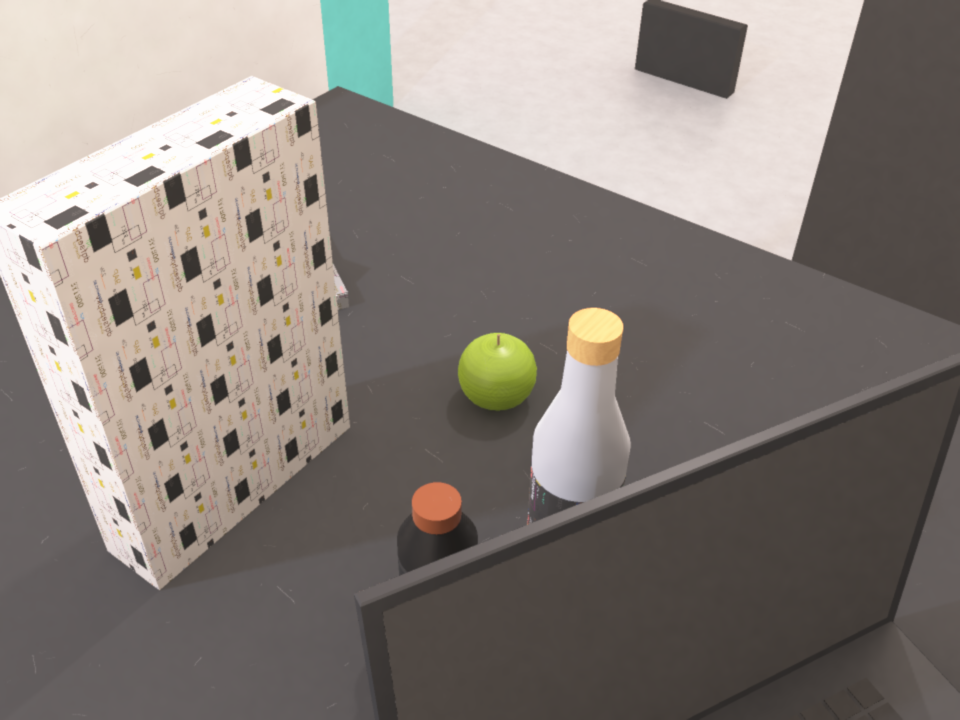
delta depth the spot at pixel (59, 445) vs the spot at pixel (741, 635)?
1) 149 millimeters 2) 212 millimeters
Answer: 2)
Camera distance of the box @ (184, 318)?
1) 343 millimeters 2) 593 millimeters
Answer: 2)
depth from camera for the spot at pixel (683, 0)
1) 985 millimeters 2) 3871 millimeters 3) 1952 millimeters 4) 497 millimeters
Answer: 2)
Checking: how far is the spot at pixel (623, 550) from my camera right now?
1) 227 millimeters 2) 474 millimeters 3) 52 millimeters 4) 109 millimeters
Answer: 2)
